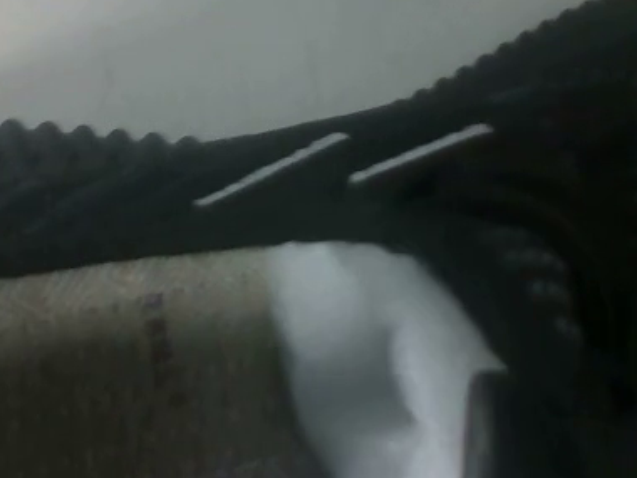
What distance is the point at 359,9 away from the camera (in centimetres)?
19.5

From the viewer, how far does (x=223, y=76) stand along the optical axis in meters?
0.192

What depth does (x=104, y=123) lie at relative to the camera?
7.43 inches

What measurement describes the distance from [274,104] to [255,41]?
0.012 meters

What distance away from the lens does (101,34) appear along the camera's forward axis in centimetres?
18.6

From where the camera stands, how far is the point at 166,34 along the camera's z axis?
18.8 centimetres

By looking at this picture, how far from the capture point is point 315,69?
7.71 inches

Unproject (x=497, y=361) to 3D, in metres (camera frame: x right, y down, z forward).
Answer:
(0.021, 0.014, 0.118)

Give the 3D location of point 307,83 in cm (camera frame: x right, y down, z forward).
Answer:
(-0.2, -3.0, 19.6)

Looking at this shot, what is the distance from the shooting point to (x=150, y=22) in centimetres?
18.7

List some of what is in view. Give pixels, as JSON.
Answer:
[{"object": "white paper stuffing", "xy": [372, 393]}]

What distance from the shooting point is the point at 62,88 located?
186mm
